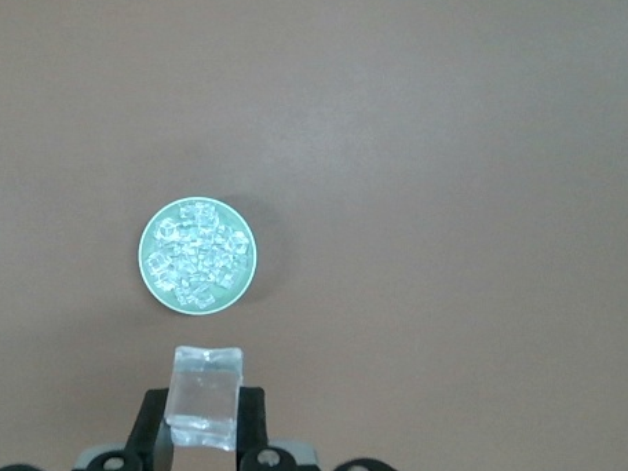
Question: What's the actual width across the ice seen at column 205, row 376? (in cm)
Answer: around 1.9 cm

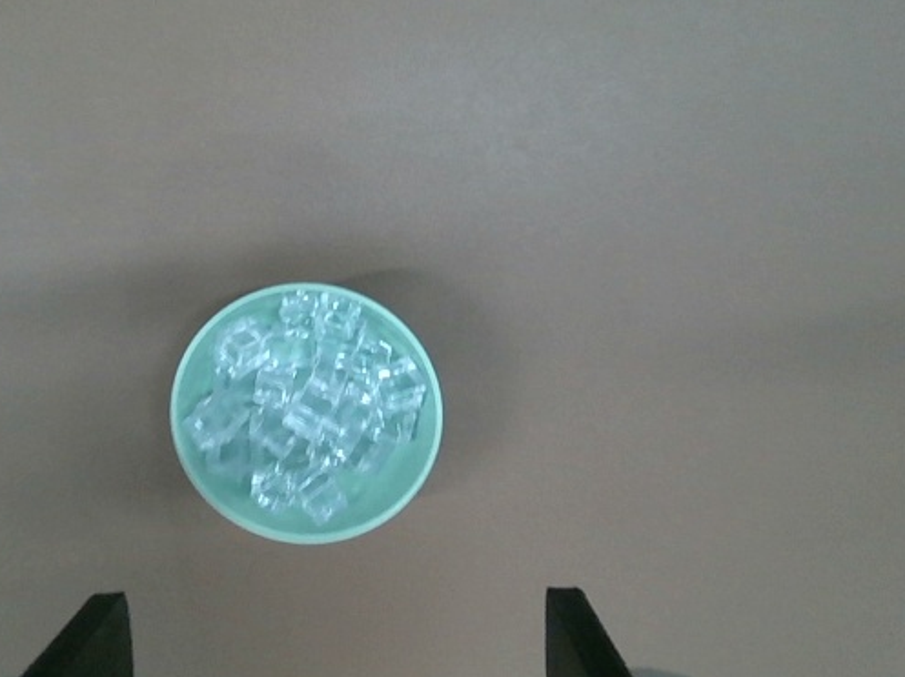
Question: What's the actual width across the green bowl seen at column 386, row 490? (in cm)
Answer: around 13.4 cm

